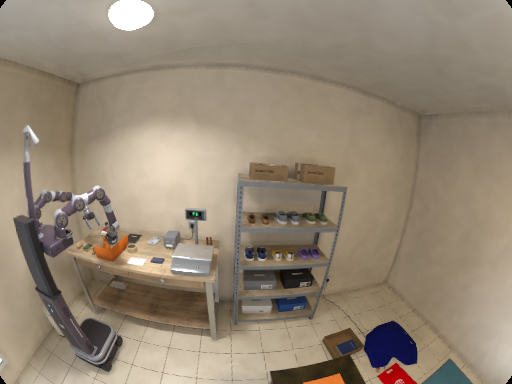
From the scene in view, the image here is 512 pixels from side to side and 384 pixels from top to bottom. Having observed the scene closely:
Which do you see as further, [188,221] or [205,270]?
[188,221]

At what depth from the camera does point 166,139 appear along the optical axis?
161.2cm

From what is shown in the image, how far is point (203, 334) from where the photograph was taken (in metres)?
1.50

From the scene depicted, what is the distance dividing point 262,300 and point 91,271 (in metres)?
2.38

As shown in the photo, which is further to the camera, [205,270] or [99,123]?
[99,123]

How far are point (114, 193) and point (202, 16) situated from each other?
183.5 centimetres

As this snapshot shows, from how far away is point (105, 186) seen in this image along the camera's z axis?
5.312ft

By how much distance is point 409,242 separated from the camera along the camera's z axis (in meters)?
2.01

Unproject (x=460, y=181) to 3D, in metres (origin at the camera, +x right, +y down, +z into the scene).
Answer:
(2.315, -0.119, 1.246)

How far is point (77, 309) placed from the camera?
120.4 centimetres

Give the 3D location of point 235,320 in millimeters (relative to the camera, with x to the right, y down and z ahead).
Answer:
(-214, 1342, 1664)

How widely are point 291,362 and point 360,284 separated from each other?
5.303 ft

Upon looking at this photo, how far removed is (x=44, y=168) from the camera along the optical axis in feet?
3.43

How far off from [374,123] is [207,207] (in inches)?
80.93

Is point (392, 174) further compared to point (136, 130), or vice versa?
point (392, 174)

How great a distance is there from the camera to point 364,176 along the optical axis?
6.263ft

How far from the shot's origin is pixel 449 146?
1380mm

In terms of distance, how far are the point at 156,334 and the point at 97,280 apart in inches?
52.27

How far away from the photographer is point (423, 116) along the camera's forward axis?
5.715ft

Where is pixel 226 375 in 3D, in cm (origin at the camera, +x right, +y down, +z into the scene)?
(-25.0, 155.4, 106.0)

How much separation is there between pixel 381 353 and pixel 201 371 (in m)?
1.71
